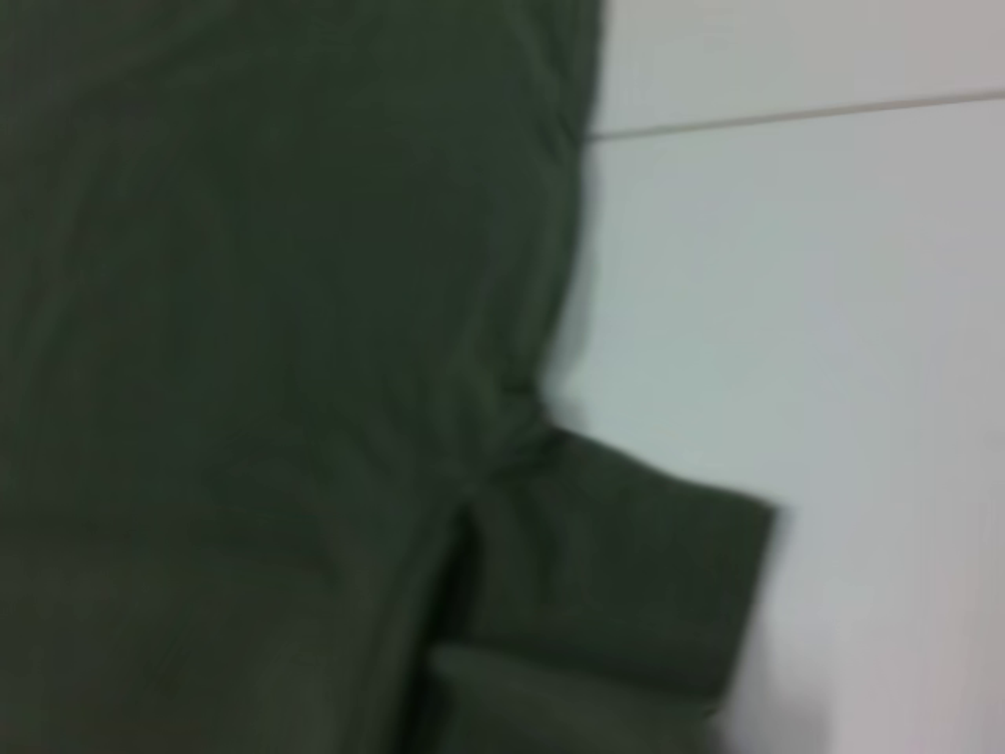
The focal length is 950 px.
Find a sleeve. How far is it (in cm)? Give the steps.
Pixel: (628, 574)
Edge pixels: (457, 580), (736, 657)
Apparent size = sqrt((736 - 457)^2 + (657 - 580)^2) = 289 px
Actual size ≈ 9.5 cm
Depth = focal length * actual size / apparent size = 950 * 9.5 / 289 = 31.2 cm
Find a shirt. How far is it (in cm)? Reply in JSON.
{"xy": [269, 314], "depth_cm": 41.9}
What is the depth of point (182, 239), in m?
0.463
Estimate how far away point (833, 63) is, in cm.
38.7
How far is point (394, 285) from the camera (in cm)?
40.4
